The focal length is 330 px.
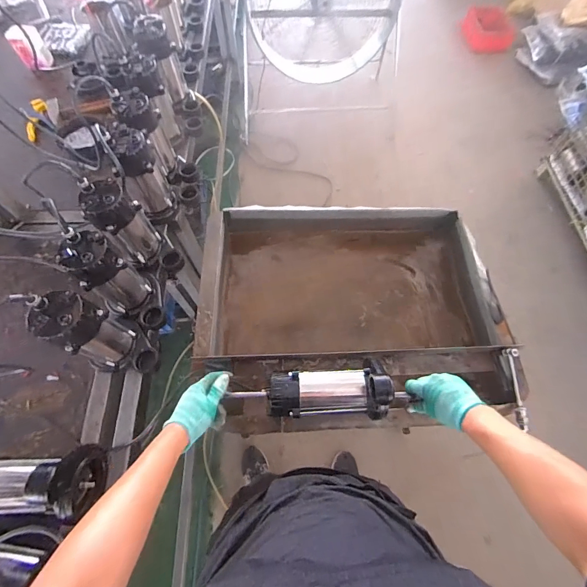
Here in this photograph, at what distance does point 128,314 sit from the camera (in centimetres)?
75.5

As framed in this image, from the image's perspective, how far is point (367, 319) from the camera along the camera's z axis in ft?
3.298

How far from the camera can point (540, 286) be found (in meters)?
1.658

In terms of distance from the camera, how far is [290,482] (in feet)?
1.742

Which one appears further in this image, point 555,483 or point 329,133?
point 329,133

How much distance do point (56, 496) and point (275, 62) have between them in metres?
2.097

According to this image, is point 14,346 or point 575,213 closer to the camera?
point 14,346

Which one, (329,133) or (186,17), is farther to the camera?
(329,133)

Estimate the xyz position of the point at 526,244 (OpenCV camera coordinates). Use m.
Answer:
(1.277, -0.272, 1.750)

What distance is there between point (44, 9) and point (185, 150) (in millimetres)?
921

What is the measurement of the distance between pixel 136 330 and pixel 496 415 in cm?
71.9

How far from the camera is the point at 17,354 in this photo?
79.1 centimetres

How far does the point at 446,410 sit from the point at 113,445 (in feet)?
2.105

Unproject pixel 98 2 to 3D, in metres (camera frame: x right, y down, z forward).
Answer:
(-0.592, -0.889, 0.978)

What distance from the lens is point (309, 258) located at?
3.333 ft

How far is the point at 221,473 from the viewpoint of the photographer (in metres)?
1.325

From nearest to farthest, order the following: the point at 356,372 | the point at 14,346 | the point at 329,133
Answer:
the point at 356,372 < the point at 14,346 < the point at 329,133

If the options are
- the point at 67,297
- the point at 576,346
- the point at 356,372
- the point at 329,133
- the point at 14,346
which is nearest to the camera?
the point at 67,297

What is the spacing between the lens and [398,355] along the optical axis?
77.0cm

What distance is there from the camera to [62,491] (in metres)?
0.545

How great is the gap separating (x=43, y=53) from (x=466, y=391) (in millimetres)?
1619

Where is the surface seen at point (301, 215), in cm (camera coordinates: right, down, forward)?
(2.5, -23.2, 96.0)

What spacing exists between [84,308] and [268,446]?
3.437 ft
